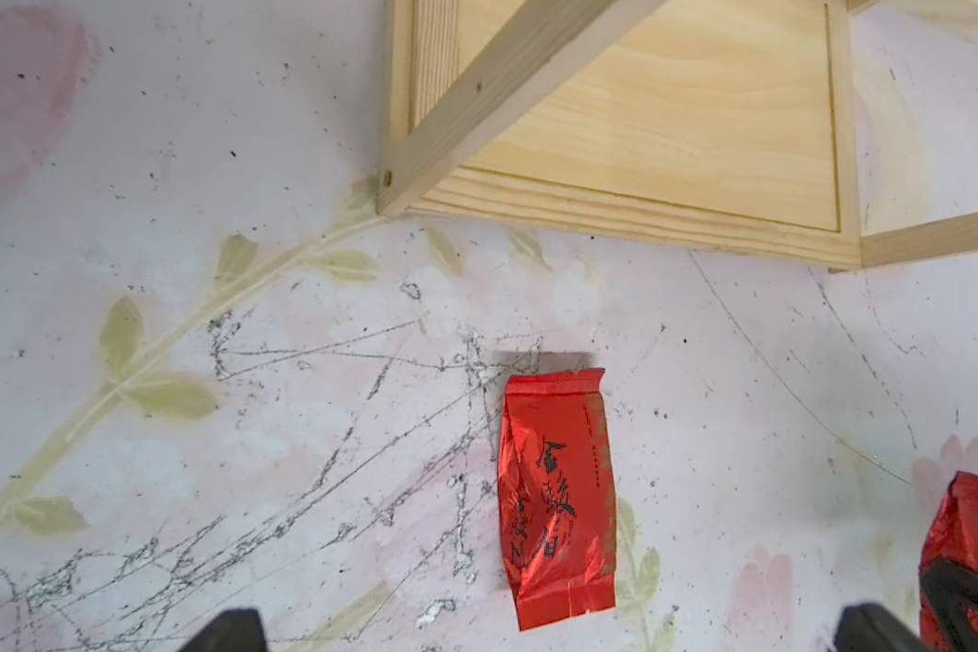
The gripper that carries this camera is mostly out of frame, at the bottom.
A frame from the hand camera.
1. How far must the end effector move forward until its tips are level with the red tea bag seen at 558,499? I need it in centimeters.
~14.3 centimeters
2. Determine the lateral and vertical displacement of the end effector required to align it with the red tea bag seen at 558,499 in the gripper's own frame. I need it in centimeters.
right by 0.4 centimeters, down by 11.2 centimeters
